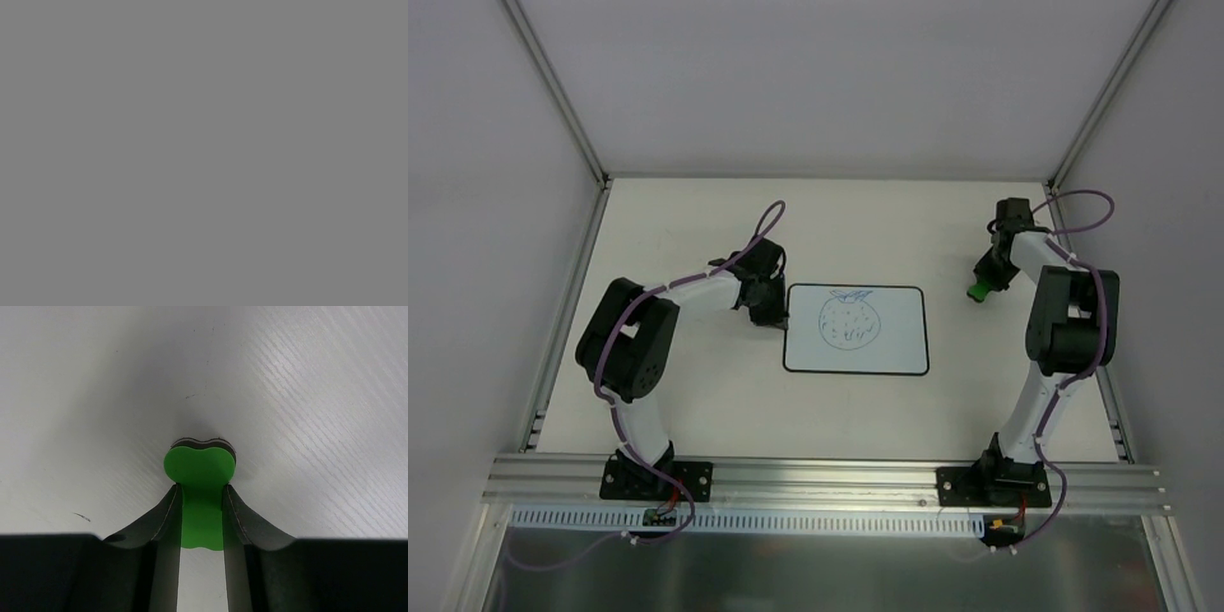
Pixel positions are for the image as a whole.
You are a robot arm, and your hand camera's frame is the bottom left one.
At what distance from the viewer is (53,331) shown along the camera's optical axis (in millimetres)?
137

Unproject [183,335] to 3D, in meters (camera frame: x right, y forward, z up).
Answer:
(-0.011, 0.131, 0.067)

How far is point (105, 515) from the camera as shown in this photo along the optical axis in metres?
0.186

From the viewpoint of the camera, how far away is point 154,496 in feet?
0.572

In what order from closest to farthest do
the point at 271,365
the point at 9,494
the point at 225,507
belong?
the point at 225,507 < the point at 271,365 < the point at 9,494

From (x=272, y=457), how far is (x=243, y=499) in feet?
0.112

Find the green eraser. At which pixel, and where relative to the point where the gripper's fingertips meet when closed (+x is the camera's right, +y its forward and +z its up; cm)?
(199, 479), offset (-0.2, -0.5, 0.8)

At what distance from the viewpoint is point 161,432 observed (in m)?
0.154

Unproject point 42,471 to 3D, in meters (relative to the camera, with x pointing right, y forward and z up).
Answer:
(-0.116, 0.176, -0.007)

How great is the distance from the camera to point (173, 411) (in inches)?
5.83

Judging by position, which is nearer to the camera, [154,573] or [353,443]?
[154,573]

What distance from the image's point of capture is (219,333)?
12.9 cm

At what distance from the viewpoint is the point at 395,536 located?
167 millimetres

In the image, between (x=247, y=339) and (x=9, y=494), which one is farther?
(x=9, y=494)

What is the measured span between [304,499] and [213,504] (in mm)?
61

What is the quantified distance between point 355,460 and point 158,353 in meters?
0.130

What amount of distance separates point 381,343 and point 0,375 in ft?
0.703

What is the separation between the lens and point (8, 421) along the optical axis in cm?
16.2
